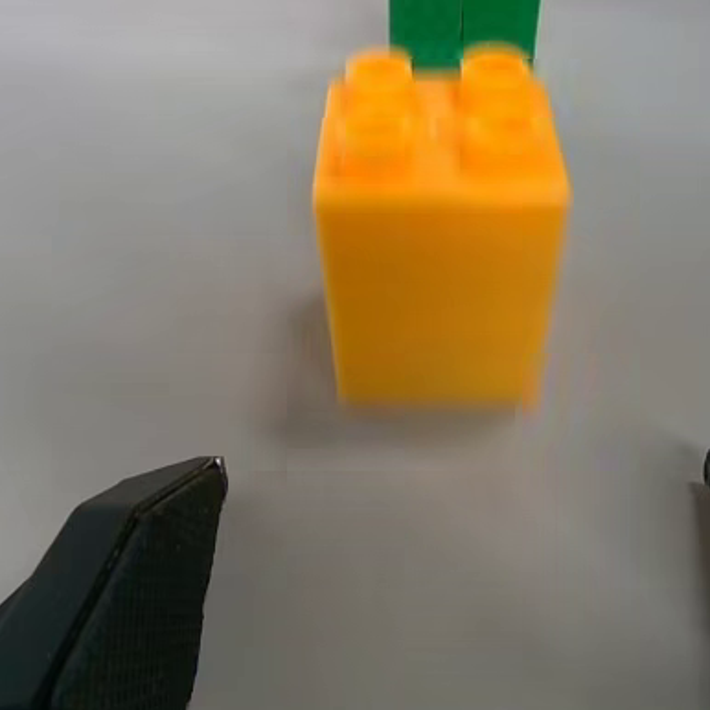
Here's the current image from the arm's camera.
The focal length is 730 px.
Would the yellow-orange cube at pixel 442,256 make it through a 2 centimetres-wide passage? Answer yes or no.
no
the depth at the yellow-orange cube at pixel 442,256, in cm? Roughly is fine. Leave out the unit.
9
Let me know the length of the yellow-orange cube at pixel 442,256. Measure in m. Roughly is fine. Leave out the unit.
0.05
